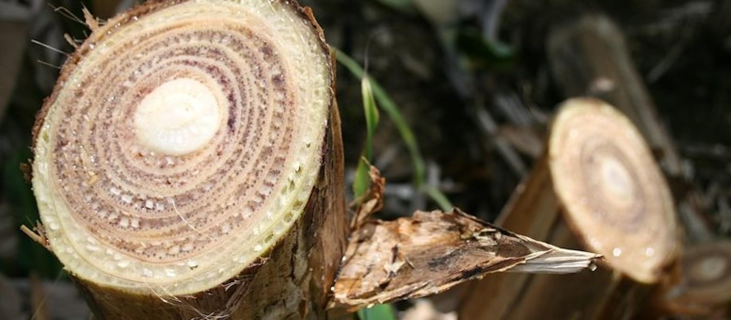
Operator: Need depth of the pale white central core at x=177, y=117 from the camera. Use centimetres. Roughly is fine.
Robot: I'd estimate 62 centimetres.
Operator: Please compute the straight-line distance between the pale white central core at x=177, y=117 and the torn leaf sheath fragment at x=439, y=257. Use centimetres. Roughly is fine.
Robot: Looks like 16 centimetres.
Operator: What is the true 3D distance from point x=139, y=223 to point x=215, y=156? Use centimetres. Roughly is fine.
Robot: The distance is about 5 centimetres.
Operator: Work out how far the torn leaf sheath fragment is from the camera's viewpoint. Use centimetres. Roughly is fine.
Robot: Somewhere near 66 centimetres.
